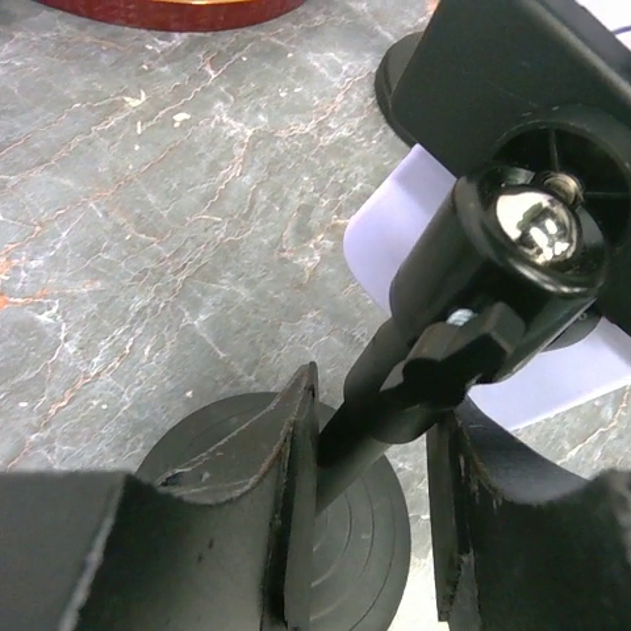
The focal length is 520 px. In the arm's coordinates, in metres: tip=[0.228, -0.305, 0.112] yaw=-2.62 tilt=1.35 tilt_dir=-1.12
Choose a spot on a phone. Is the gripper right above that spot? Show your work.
Phone: pixel (405, 225)
Going straight down, the gripper lands at: (377, 381)
Error right in the image ≈ -0.005 m, ignoring height (the point only appears right of the landing spot because of the viewpoint)
Error up in the image ≈ 0.029 m
Image right, in the arm's axes = (cos(yaw), sin(yaw)) = (cos(-2.62), sin(-2.62)) = (-0.867, -0.498)
Image up, in the arm's axes = (-sin(yaw), cos(yaw)) = (0.498, -0.867)
Move = error right * image right + error up * image up = -0.005 * (-0.867, -0.498) + 0.029 * (0.498, -0.867) = (0.019, -0.023) m
Target = tip + move = (0.228, -0.305) + (0.019, -0.023) = (0.247, -0.328) m
Length of the move = sqrt(0.019^2 + (-0.023)^2) = 0.030 m
Lined up (within 0.02 m)? 0.030 >= 0.02, so no
